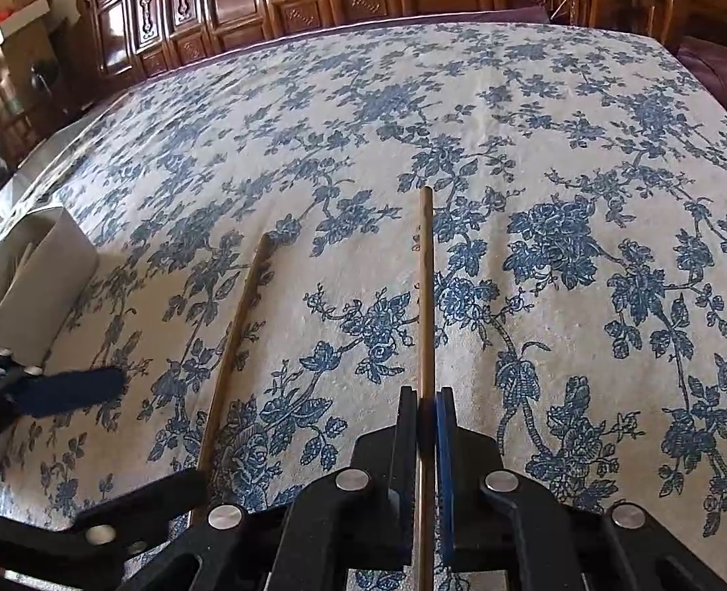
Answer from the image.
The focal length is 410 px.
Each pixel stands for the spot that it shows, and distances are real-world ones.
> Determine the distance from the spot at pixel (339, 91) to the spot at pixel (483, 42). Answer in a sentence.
The distance is about 194 millimetres.
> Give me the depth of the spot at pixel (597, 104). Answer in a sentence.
It's roughly 268 millimetres from the lens.
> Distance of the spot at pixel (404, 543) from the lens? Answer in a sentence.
It's roughly 66 millimetres from the lens.
